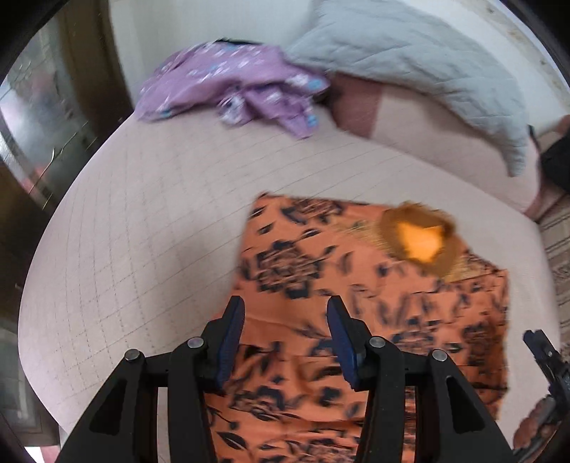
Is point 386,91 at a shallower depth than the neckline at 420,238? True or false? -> False
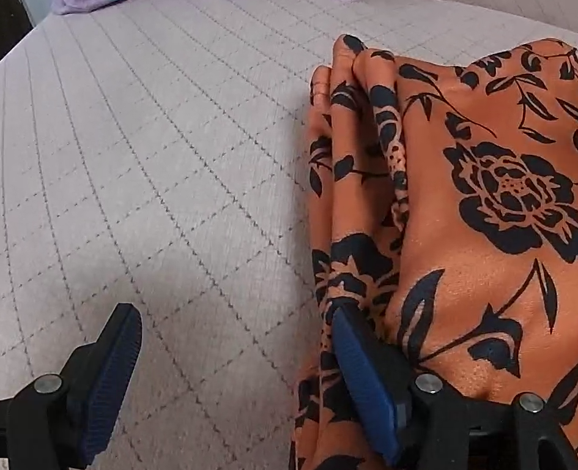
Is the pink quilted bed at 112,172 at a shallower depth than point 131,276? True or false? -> False
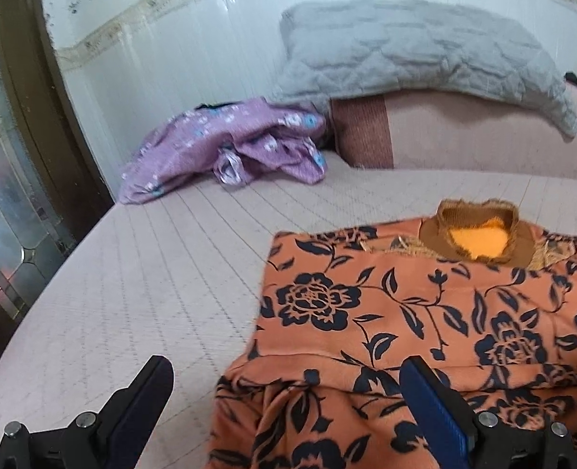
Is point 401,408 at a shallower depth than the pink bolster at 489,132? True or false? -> True
